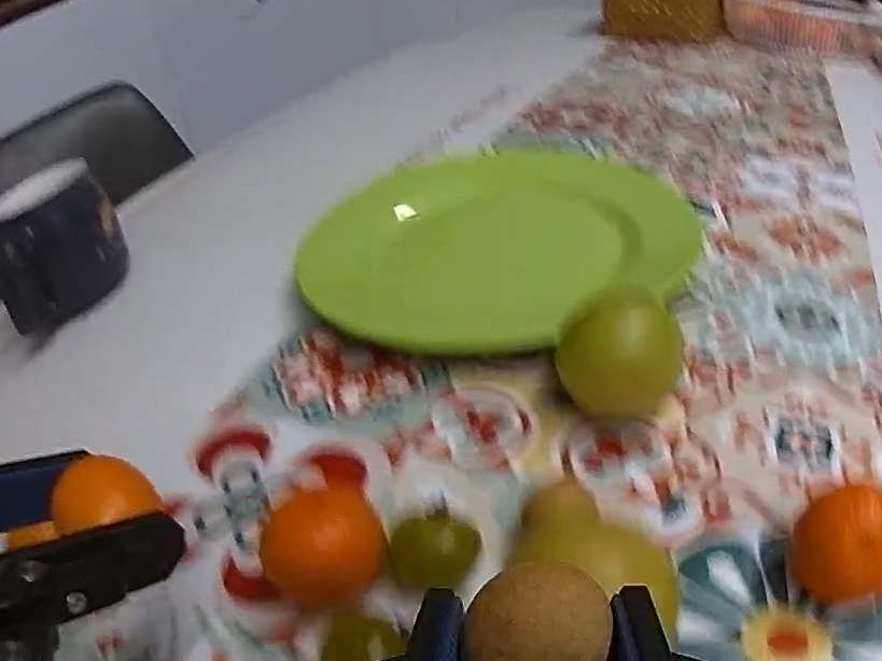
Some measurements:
Q1. Suppose the tangerine at [851, 534] were placed in the brown fruit at [534, 641]'s spot. Would it appear smaller in the camera image than it does now?
A1. no

Q2. If the tangerine at [851, 534] were spun around to face directly away from the brown fruit at [534, 641], which side of the picture would it be facing, right or left?
A2. right

Q3. In standard pixel coordinates, does the brown fruit at [534, 641] have a smaller x-coordinate than the tangerine at [851, 534]?
A3. yes

Q4. If an ultrasonic sensor beside the lens pinged both, which echo would return first: the brown fruit at [534, 641] or the tangerine at [851, 534]?
A4. the brown fruit

